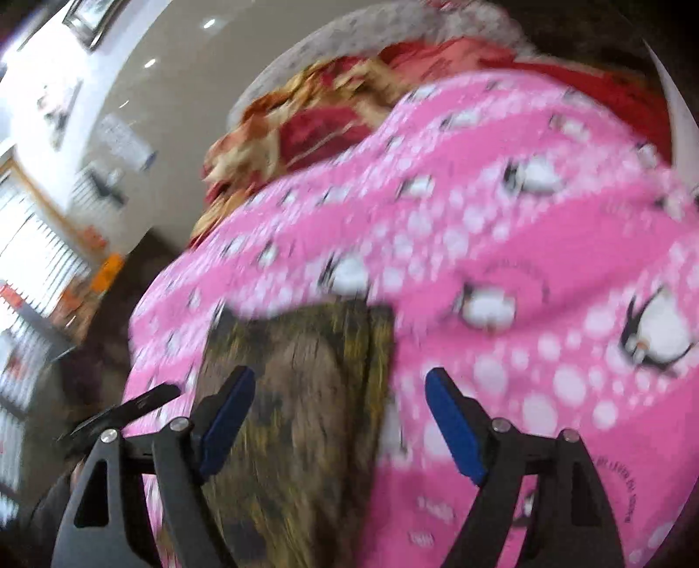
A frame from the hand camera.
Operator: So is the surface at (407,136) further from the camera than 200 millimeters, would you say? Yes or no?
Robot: Yes.
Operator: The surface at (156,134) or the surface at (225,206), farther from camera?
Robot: The farther one is the surface at (156,134).
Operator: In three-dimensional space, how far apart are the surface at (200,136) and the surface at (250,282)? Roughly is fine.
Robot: Close to 1248 millimeters.
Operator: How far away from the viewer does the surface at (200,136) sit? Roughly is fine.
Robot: Roughly 1048 millimeters.
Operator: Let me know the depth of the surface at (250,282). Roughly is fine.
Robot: I'd say 308 millimeters.
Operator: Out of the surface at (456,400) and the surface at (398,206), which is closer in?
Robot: Looks like the surface at (456,400).
